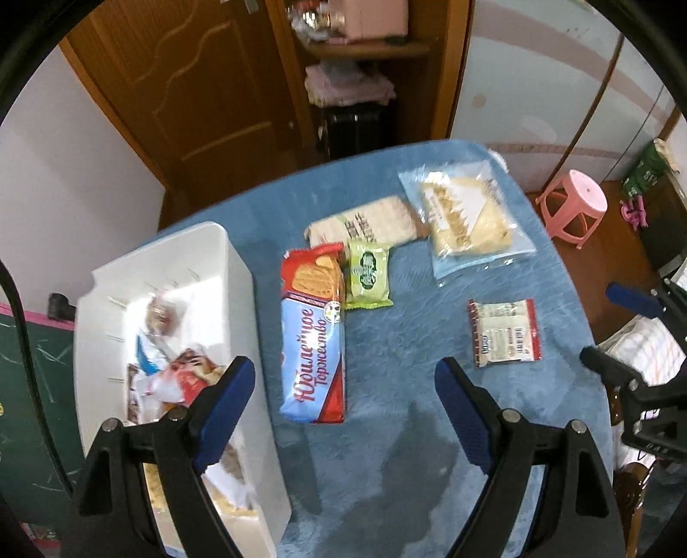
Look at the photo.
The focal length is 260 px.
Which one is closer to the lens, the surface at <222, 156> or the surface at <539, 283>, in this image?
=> surface at <539, 283>
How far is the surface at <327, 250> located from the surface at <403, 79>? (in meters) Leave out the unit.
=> 0.779
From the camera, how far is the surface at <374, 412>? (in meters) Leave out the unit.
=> 0.235
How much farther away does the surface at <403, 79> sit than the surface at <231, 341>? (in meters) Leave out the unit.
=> 0.448
